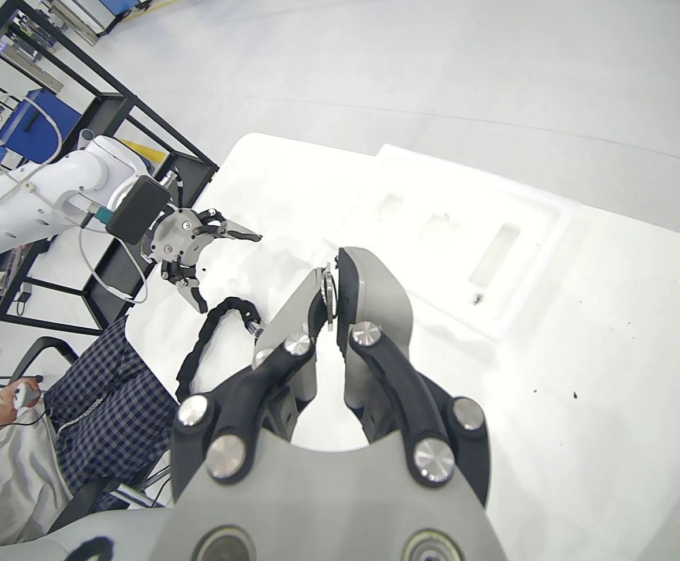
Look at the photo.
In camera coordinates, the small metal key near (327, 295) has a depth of 10.7 centimetres.
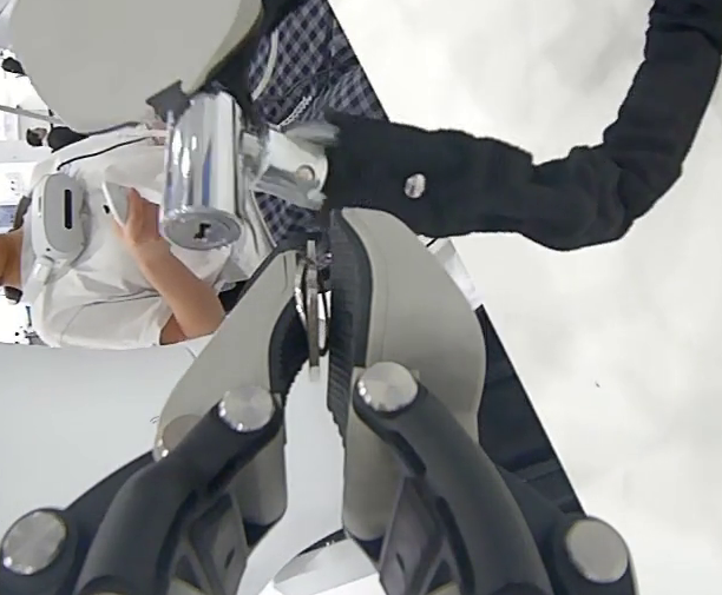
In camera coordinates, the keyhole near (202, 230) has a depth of 13.0 centimetres.
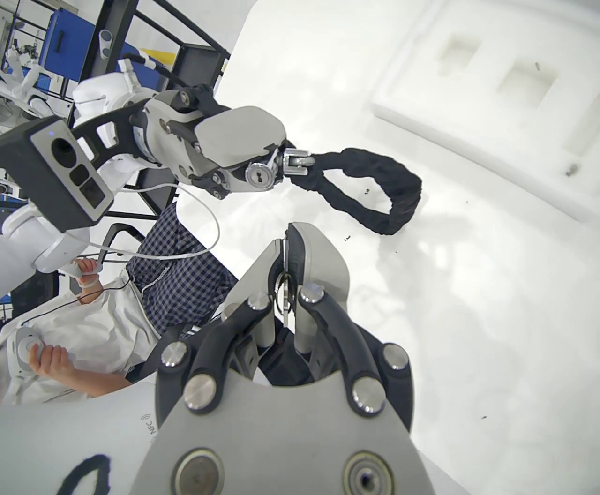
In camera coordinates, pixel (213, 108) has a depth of 15.2 centimetres.
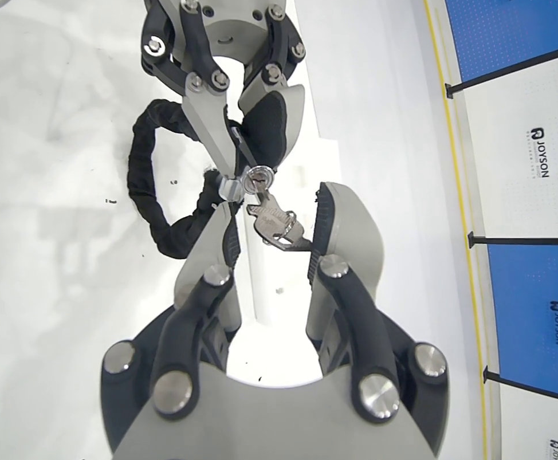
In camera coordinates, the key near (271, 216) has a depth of 12.4 centimetres.
